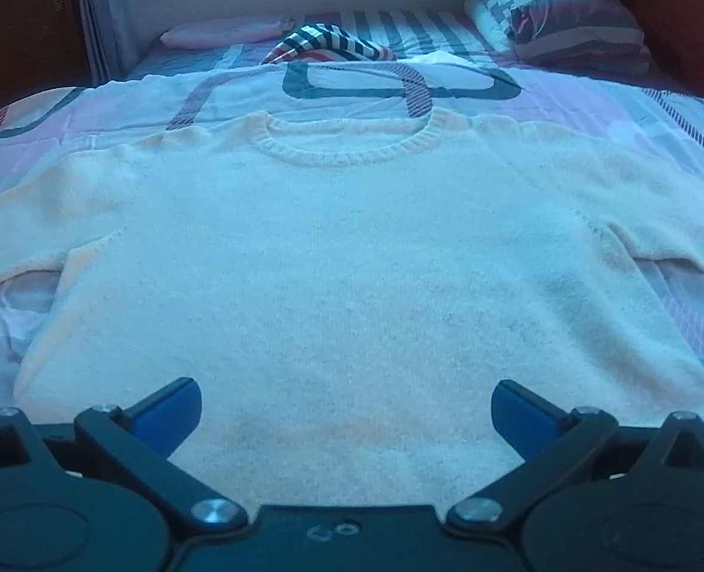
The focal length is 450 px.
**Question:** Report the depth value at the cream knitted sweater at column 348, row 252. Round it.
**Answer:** around 26 centimetres

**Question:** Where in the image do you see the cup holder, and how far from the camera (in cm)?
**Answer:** not in view

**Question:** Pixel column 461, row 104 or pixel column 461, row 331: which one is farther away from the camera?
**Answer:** pixel column 461, row 104

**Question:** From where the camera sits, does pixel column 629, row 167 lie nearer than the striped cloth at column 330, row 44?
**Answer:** yes

